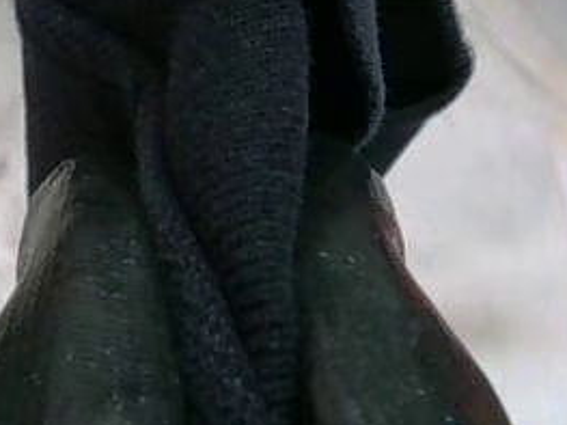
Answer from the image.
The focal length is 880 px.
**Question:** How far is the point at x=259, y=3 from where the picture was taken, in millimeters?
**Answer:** The depth of the point at x=259, y=3 is 71 millimeters.

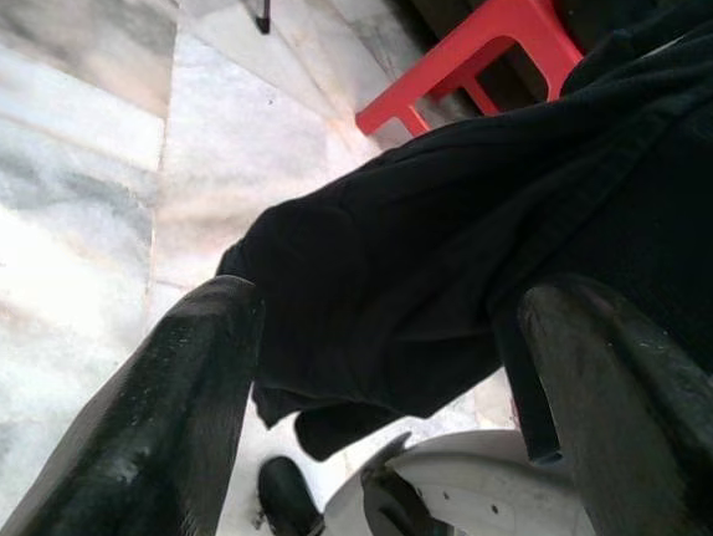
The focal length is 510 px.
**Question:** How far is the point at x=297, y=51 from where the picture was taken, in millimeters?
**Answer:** The depth of the point at x=297, y=51 is 1136 millimeters.

